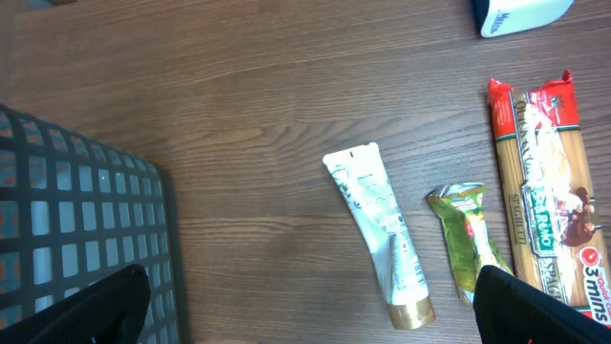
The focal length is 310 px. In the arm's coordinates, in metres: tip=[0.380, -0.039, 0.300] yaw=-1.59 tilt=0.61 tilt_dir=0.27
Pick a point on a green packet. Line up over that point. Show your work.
Green packet: pixel (454, 199)
Where the gripper would land: (352, 230)
Gap right in the image ≈ 0.108 m
Gap up in the image ≈ 0.037 m
Image right, in the arm's axes = (cos(yaw), sin(yaw)) = (cos(-1.59), sin(-1.59)) = (-0.019, -1.000)
Image up, in the arm's axes = (-sin(yaw), cos(yaw)) = (1.000, -0.019)
Move = gap right × image right + gap up × image up = 0.108 × (-0.019, -1.000) + 0.037 × (1.000, -0.019) = (0.035, -0.109) m
Target = tip + move = (0.380, -0.039) + (0.035, -0.109) = (0.415, -0.148) m
Length of the move = √(0.035² + (-0.109)²) = 0.114 m
Lined up before moving (within 0.02 m)? 0.114 ≥ 0.02, so no
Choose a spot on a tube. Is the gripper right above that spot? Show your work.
Tube: pixel (355, 165)
Where the gripper would land: (352, 230)
Gap right in the image ≈ 0.006 m
Gap up in the image ≈ 0.078 m
Image right, in the arm's axes = (cos(yaw), sin(yaw)) = (cos(-1.59), sin(-1.59)) = (-0.019, -1.000)
Image up, in the arm's axes = (-sin(yaw), cos(yaw)) = (1.000, -0.019)
Move = gap right × image right + gap up × image up = 0.006 × (-0.019, -1.000) + 0.078 × (1.000, -0.019) = (0.078, -0.007) m
Target = tip + move = (0.380, -0.039) + (0.078, -0.007) = (0.458, -0.046) m
Length of the move = √(0.078² + (-0.007)²) = 0.078 m
Lined up (within 0.02 m)? 0.078 ≥ 0.02, so no
